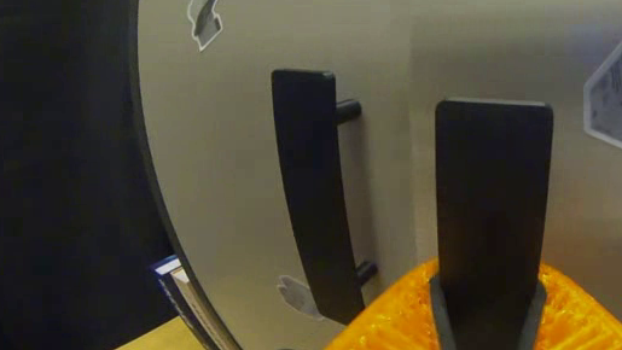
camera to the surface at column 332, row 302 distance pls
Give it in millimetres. 194 millimetres
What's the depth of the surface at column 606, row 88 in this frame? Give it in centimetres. 8.6 centimetres
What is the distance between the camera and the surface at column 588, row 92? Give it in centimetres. 9.0 centimetres
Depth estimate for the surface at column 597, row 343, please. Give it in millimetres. 69 millimetres
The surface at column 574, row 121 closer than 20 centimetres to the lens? Yes
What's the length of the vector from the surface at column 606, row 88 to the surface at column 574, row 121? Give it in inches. 0.6 inches
